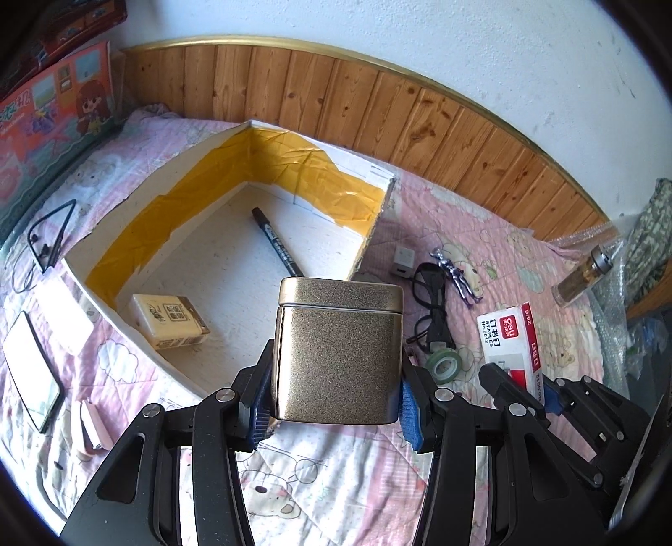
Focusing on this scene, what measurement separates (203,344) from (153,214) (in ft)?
0.510

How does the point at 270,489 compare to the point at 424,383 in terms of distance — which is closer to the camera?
the point at 424,383

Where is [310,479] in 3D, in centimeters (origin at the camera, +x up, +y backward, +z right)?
(-19.3, -19.3, -2.1)

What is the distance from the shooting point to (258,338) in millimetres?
266

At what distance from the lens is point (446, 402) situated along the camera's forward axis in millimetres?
71

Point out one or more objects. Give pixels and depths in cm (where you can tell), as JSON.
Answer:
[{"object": "green tape roll", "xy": [444, 365], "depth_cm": 27.9}, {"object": "gold square tin", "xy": [338, 348], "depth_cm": 9.0}, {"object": "open white cardboard box", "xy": [100, 234]}, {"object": "phone", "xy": [31, 371]}, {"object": "black marker", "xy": [276, 246], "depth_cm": 32.5}, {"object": "small yellow carton", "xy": [167, 321], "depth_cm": 19.7}]

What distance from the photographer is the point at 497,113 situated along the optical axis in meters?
0.389

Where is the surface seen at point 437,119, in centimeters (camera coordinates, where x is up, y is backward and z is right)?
(33.6, -44.2, 22.4)

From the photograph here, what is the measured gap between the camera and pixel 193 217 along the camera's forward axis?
0.308 metres

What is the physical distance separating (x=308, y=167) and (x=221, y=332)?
0.789 ft

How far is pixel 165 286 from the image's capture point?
266 mm

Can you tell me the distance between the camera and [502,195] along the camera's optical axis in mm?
541

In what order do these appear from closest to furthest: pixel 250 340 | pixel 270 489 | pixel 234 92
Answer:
pixel 270 489 → pixel 250 340 → pixel 234 92

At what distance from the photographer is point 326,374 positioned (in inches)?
3.44

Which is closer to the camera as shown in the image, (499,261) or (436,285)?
(436,285)

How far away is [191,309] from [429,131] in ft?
1.808

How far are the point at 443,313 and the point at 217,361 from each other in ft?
0.959

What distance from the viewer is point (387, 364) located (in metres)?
0.089
